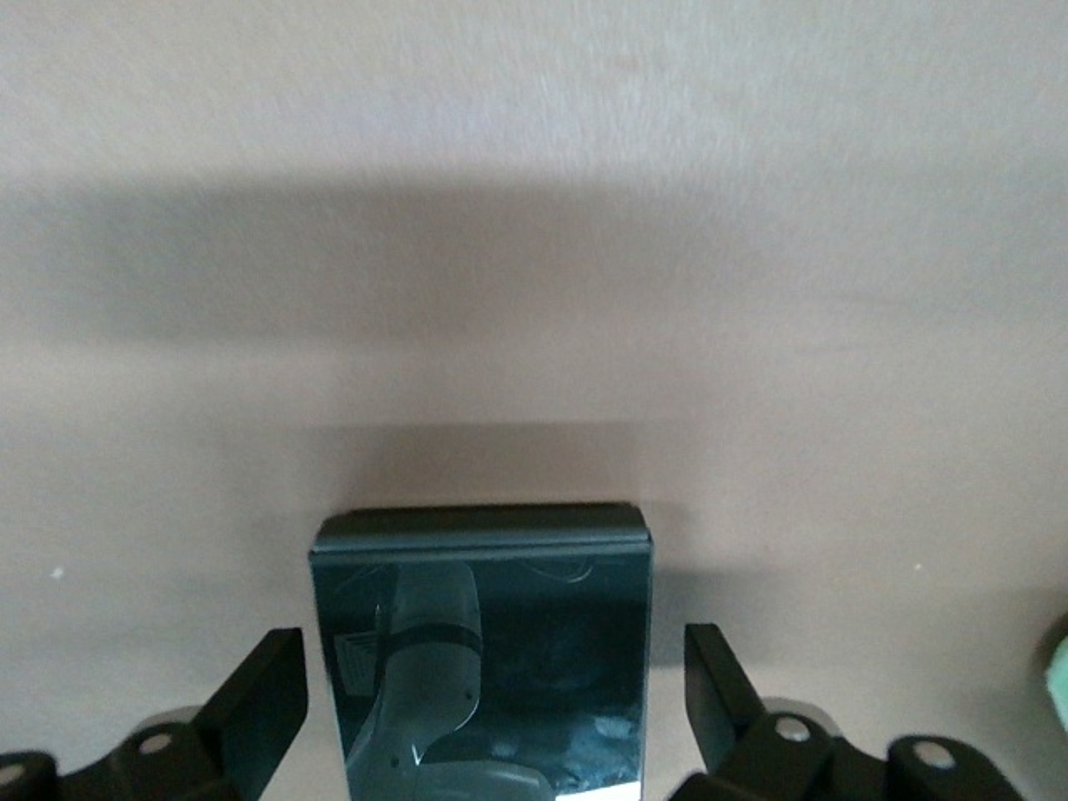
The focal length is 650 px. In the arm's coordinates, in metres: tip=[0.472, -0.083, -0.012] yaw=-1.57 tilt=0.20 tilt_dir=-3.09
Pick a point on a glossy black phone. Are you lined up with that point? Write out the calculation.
Glossy black phone: at (479, 649)
Going straight down, the gripper lands at: (495, 638)
Gap right in the picture: about -0.002 m
Gap up in the picture: about 0.015 m
Picture right, in the arm's axes = (cos(yaw), sin(yaw)) = (cos(-1.57), sin(-1.57)) = (0.001, -1.000)
Picture up, in the arm's axes = (-sin(yaw), cos(yaw)) = (1.000, 0.001)
Move = gap right * picture right + gap up * picture up = -0.002 * (0.001, -1.000) + 0.015 * (1.000, 0.001) = (0.015, 0.002) m
Target = tip + move = (0.472, -0.083) + (0.015, 0.002) = (0.487, -0.081) m
Length of the move = sqrt(0.015^2 + 0.002^2) = 0.015 m
Lined up (within 0.02 m)? 0.015 < 0.02, so yes
